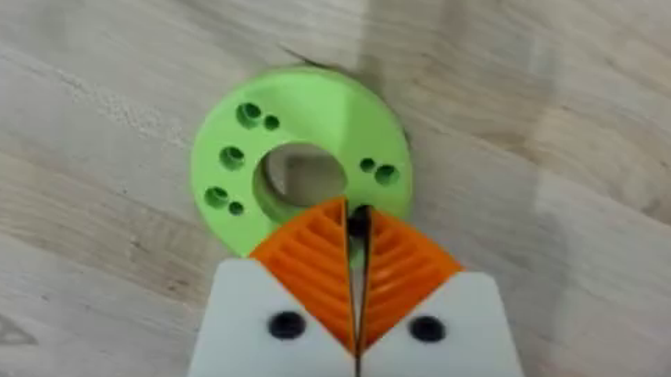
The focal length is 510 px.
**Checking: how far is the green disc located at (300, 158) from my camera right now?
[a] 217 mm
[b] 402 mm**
a

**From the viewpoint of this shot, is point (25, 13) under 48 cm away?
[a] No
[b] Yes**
b

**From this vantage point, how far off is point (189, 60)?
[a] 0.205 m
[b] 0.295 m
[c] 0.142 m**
a

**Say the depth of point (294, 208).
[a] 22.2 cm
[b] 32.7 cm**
a

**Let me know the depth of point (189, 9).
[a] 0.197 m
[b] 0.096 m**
a

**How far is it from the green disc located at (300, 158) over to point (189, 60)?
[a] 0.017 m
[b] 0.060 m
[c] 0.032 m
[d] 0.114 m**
b

